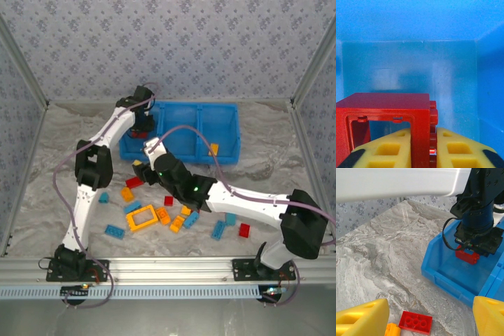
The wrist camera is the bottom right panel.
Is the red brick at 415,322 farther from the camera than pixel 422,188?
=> Yep
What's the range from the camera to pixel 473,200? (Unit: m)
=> 0.187 meters
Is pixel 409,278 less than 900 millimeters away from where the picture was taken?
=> Yep
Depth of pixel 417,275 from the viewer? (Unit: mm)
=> 382 millimeters
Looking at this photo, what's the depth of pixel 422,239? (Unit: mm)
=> 484 millimeters
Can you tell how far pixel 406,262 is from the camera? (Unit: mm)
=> 417 millimeters
